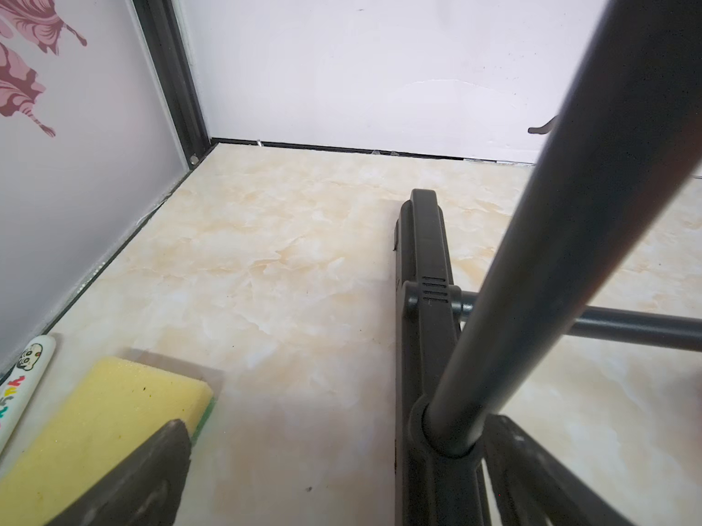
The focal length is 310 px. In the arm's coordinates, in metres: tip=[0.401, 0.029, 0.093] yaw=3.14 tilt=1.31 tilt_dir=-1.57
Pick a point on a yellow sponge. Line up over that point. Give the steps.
Yellow sponge: pixel (128, 396)
Spot straight below the gripper: (331, 504)
Error right in the image ≈ -0.108 m
Error up in the image ≈ 0.041 m
Image right, in the arm's axes = (cos(yaw), sin(yaw)) = (cos(3.14), sin(3.14)) = (-1.000, 0.002)
Image up, in the arm's axes = (-sin(yaw), cos(yaw)) = (-0.002, -1.000)
Move = error right × image right + error up × image up = -0.108 × (-1.000, 0.002) + 0.041 × (-0.002, -1.000) = (0.108, -0.041) m
Target = tip + move = (0.401, 0.029) + (0.108, -0.041) = (0.509, -0.012) m
Distance to move = √(0.108² + (-0.041)²) = 0.116 m
Lined up to begin with (within 0.02 m)? 0.116 ≥ 0.02, so no
